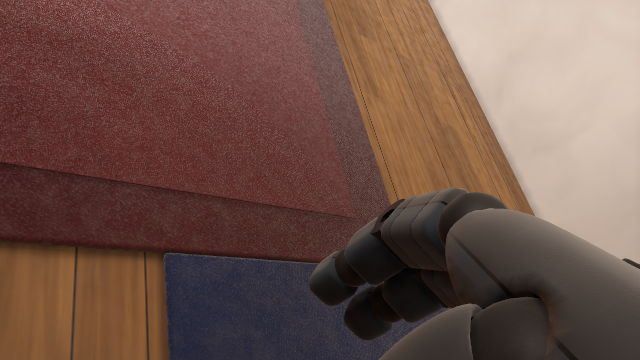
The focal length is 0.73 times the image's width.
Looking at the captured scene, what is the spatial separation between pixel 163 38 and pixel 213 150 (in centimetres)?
37.5

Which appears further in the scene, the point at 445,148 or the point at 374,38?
the point at 374,38

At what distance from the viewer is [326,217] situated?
1354 millimetres

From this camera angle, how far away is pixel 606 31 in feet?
7.354

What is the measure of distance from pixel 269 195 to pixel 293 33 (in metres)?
0.793

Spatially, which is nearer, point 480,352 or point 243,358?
point 480,352

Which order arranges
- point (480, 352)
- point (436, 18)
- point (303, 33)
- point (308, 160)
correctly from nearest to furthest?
point (480, 352) < point (308, 160) < point (303, 33) < point (436, 18)

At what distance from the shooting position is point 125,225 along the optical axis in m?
0.962

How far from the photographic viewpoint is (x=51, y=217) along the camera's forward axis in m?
0.880

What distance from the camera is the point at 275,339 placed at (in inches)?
40.98

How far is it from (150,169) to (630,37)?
2.198 m

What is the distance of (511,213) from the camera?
0.098 m

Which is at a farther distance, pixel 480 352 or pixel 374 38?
pixel 374 38

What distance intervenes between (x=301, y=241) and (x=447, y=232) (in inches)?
44.95

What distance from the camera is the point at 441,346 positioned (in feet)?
0.229

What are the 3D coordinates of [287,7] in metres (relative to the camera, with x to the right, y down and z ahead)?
(-0.128, -0.679, 1.854)

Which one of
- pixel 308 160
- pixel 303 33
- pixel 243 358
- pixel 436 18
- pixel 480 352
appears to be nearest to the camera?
pixel 480 352

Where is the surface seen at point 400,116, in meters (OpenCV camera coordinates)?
(0.347, -0.274, 2.033)

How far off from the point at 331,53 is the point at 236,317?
121.3 centimetres

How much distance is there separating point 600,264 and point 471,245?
26 millimetres

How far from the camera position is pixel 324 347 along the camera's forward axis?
1.112 metres

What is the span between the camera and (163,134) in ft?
3.737

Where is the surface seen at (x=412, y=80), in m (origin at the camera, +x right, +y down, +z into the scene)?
(0.454, -0.489, 2.315)
